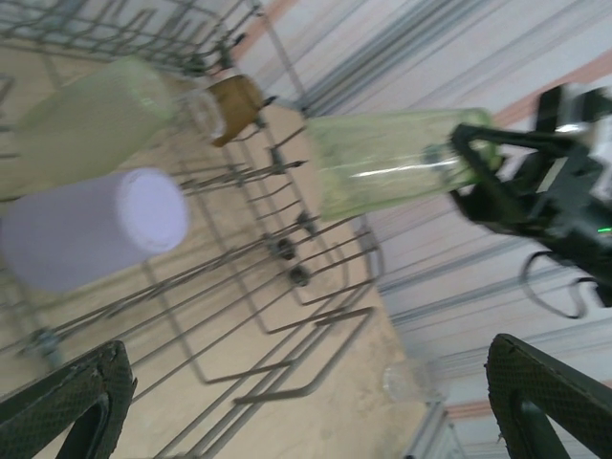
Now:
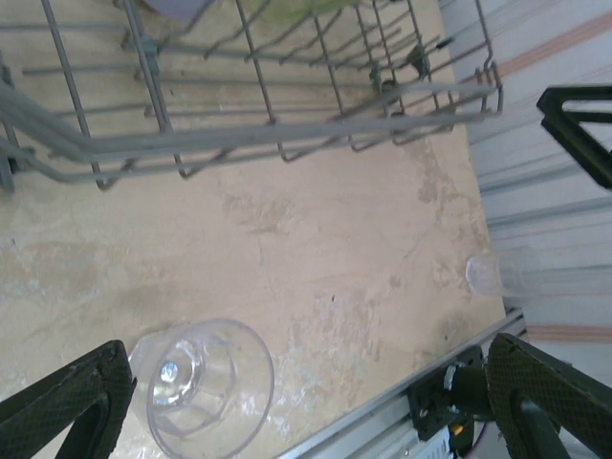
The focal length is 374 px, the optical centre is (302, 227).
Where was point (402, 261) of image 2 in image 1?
[328, 408]
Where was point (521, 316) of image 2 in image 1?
[439, 401]
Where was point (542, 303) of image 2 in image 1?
[453, 385]
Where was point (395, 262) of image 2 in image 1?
[322, 413]
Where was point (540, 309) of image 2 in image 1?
[453, 390]
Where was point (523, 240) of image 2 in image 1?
[425, 331]
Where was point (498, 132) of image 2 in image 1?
[383, 241]
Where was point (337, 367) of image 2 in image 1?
out of view
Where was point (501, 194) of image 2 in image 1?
[398, 293]
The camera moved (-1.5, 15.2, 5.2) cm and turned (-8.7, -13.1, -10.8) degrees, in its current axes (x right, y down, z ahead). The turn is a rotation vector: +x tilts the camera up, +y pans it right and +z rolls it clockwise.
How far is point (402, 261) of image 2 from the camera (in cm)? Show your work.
Match in image 1: (328, 408)
Lens distortion: small
Without the rotation = (328, 408) rotated by (8.7, 13.1, 10.8) degrees = (383, 356)
Shift in y = 356 − 261 = 95 px
Pixels from centre = 356 − 227 = 129 px
Depth = (focal length × move down − pixels from centre × move ahead) / shift = (374 × 15.2 − 129 × 5.2) / 95 = (5684.8 − 670.8) / 95 = 5014 / 95 = 52.8 cm
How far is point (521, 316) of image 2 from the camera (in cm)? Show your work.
Match in image 1: (439, 401)
Lens distortion: small
Without the rotation = (439, 401) rotated by (8.7, 13.1, 10.8) degrees = (500, 381)
Shift in y = 381 − 316 = 65 px
Pixels from centre = 381 − 227 = 154 px
Depth = (focal length × move down − pixels from centre × move ahead) / shift = (374 × 15.2 − 154 × 5.2) / 65 = (5684.8 − 800.8) / 65 = 4884 / 65 = 75.1 cm
